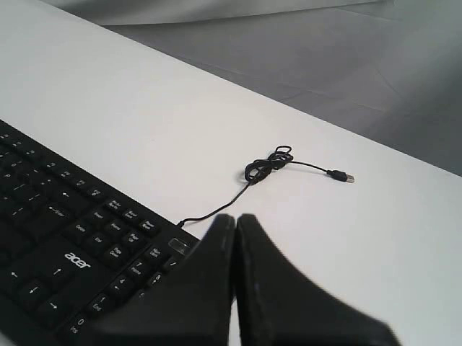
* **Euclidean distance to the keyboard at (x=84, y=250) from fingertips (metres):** 0.201
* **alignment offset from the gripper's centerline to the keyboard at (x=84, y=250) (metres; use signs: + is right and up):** (-0.114, -0.092)
